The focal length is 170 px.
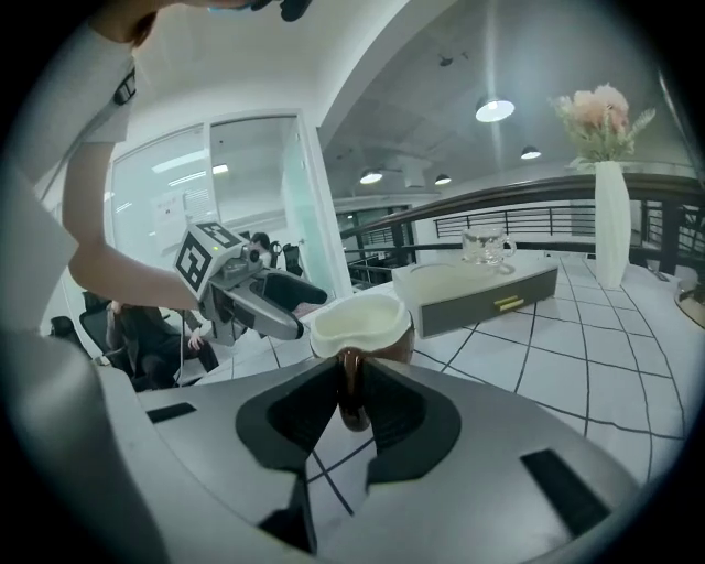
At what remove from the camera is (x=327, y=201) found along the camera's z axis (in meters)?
1.528

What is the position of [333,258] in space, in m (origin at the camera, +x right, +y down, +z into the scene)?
(-0.195, -0.208, 1.638)

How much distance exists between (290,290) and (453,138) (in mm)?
5838

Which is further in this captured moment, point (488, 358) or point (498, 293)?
point (498, 293)

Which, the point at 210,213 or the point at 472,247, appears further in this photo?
the point at 210,213

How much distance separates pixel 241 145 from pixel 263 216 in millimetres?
1712

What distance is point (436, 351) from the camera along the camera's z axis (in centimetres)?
16.4

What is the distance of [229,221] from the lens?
3.293 metres

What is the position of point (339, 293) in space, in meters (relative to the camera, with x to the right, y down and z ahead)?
(-0.135, 0.149, 1.720)

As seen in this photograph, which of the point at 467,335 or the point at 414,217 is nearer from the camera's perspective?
the point at 467,335

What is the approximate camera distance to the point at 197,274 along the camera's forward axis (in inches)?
5.73

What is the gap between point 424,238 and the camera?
6669 mm

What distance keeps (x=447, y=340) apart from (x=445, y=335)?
0.011 m

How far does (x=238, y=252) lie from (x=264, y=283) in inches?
2.23

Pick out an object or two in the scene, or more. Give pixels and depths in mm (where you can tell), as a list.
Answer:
- cup (358, 325)
- handle (354, 389): 96 mm

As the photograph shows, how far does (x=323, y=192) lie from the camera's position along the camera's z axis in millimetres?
1497

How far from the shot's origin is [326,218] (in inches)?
60.97

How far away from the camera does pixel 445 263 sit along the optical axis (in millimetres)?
298
